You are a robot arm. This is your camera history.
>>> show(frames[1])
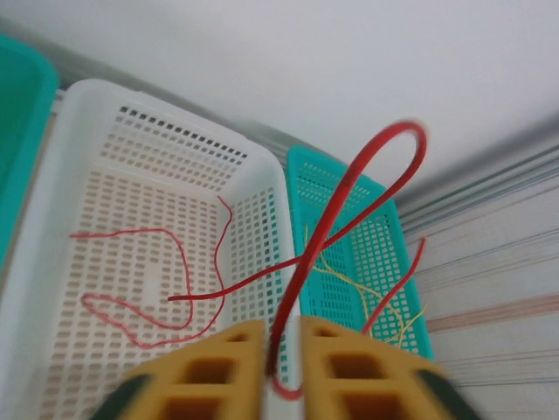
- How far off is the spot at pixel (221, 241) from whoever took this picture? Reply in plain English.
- Close to 18.6 inches.
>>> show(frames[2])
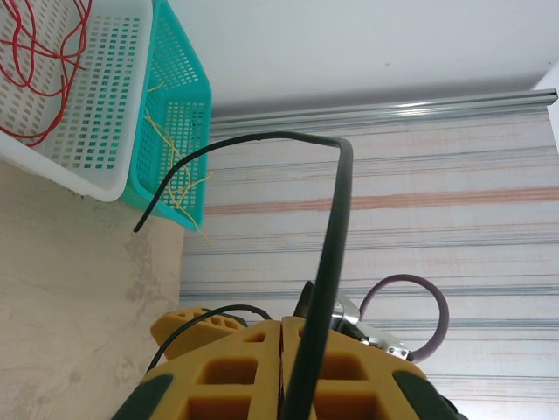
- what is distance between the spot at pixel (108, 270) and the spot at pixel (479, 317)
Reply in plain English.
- Just about 30.8 inches.
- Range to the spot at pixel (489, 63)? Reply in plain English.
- I'd estimate 33.5 inches.
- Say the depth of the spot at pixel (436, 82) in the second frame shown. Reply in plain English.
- The camera is 36.2 inches from the spot at pixel (436, 82) in the second frame shown.
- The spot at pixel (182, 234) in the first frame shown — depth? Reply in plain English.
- That's 17.4 inches.
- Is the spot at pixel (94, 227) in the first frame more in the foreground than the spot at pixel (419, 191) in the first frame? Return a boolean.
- true
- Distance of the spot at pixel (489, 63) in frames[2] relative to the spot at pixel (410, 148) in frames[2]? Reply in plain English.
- Roughly 11.1 inches.
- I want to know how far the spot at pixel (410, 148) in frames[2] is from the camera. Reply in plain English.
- Maybe 35.4 inches.
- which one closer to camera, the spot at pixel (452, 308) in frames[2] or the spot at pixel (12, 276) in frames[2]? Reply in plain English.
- The spot at pixel (12, 276) in frames[2] is nearer the lens.
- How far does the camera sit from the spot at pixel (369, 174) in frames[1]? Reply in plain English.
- Around 30.6 inches.
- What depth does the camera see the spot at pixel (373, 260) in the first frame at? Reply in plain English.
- About 24.5 inches from the camera.
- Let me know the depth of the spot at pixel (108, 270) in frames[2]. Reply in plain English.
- About 21.8 inches from the camera.
